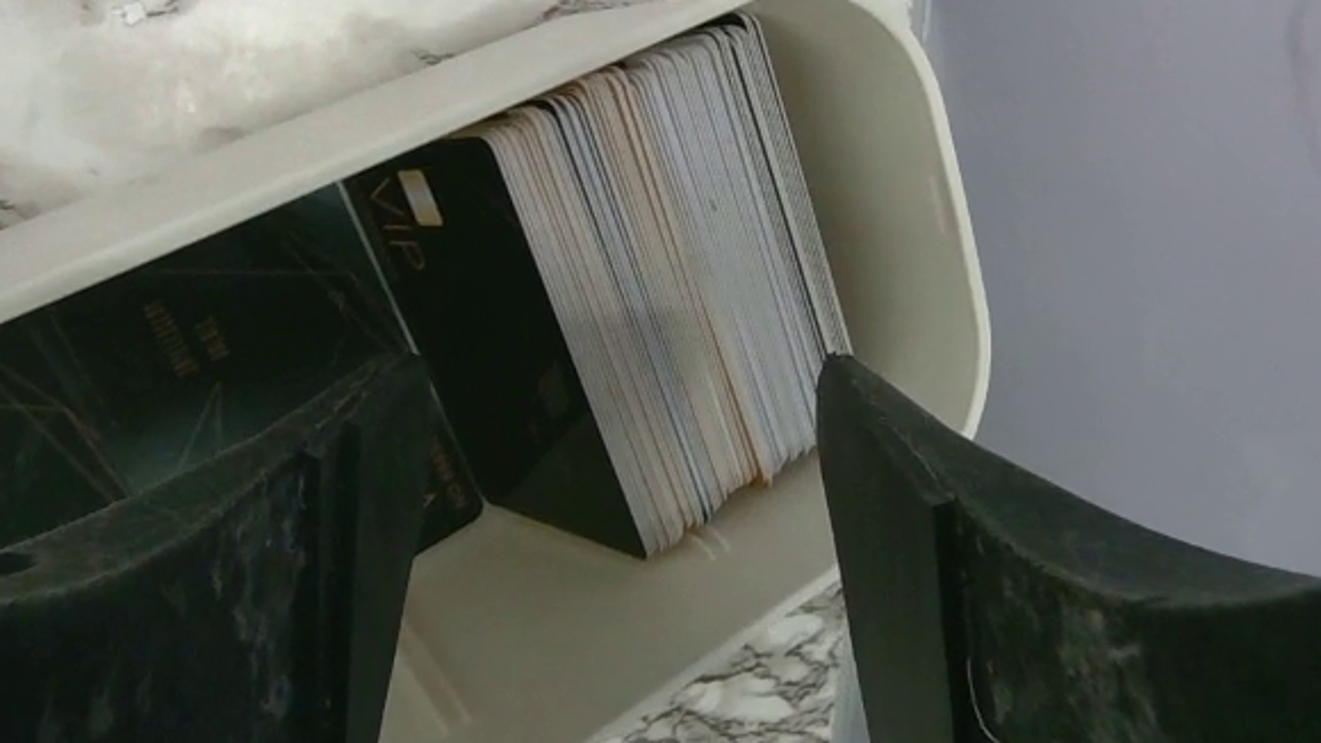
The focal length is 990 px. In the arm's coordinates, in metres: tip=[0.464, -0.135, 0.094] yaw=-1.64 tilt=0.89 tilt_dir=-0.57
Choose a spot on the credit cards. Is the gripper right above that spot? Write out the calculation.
Credit cards: at (661, 286)
Going straight down, the gripper lands at: (560, 347)
Error right in the image: about 0.019 m
Error up in the image: about 0.008 m
Image right, in the arm's axes = (cos(yaw), sin(yaw)) = (cos(-1.64), sin(-1.64)) = (-0.069, -0.998)
Image up, in the arm's axes = (-sin(yaw), cos(yaw)) = (0.998, -0.069)
Move = error right * image right + error up * image up = 0.019 * (-0.069, -0.998) + 0.008 * (0.998, -0.069) = (0.007, -0.020) m
Goal = tip + move = (0.464, -0.135) + (0.007, -0.020) = (0.471, -0.155) m
Distance to move = sqrt(0.007^2 + (-0.020)^2) = 0.021 m
Lined up (within 0.02 m)? 0.021 >= 0.02, so no
